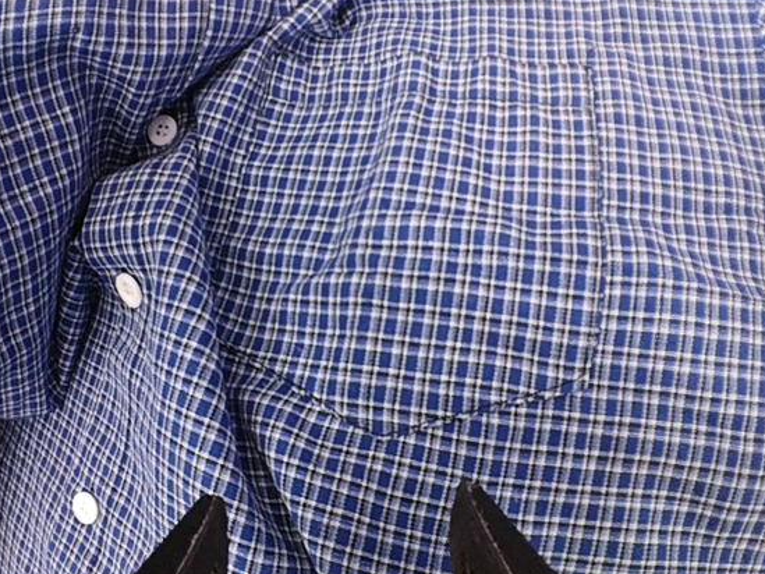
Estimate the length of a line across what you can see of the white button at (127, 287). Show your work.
Actual span ≈ 1.3 cm
Endpoints: (118, 274), (139, 306)
Span in pixels = √((139 - 118)² + (306 - 274)²) = 38 px
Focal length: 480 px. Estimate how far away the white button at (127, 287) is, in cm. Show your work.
Depth = focal length · actual span / span in pixels = 480 · 1.3 / 38 = 16.4 cm
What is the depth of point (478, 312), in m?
0.129
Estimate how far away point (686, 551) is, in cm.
8.8
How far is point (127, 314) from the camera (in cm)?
16.6
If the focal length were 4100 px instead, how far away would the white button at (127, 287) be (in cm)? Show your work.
Depth = focal length · actual span / span in pixels = 4100 · 1.3 / 38 = 140.3 cm
